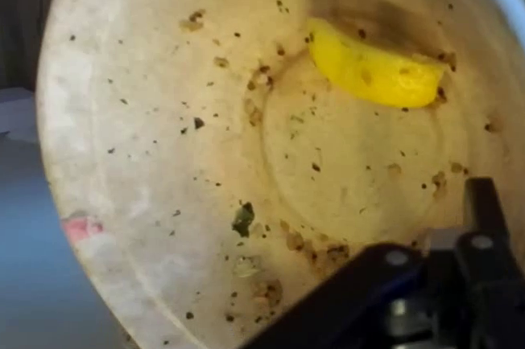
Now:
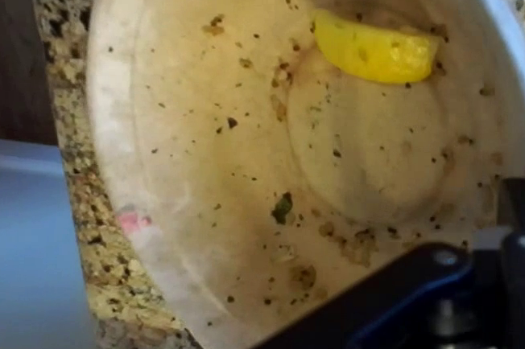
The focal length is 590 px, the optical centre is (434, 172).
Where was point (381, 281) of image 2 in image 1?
on the gripper
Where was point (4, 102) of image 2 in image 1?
hidden
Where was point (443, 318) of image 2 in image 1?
on the gripper
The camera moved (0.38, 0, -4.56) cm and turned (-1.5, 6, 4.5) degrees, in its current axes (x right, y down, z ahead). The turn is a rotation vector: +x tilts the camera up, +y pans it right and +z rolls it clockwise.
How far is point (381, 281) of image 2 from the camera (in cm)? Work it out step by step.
Same point in image 1: it moves with the camera, so can't triangulate
Depth ≈ 11.2 cm
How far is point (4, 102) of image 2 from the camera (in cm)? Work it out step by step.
Same point in image 1: hidden, so can't triangulate
Depth ≈ 148.1 cm
